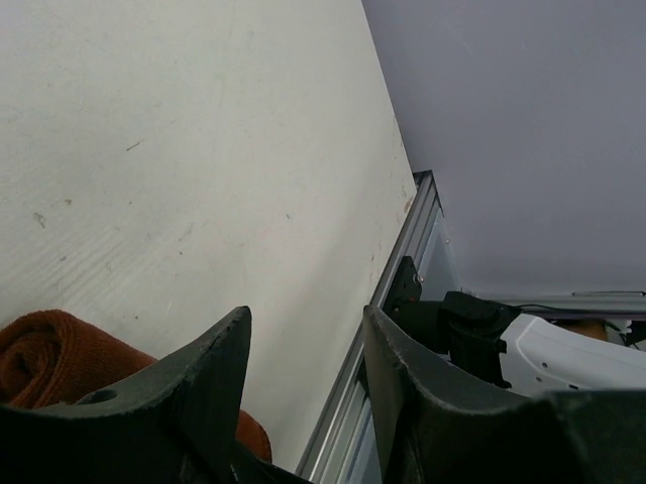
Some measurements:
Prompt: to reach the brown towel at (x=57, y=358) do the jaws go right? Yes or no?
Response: no

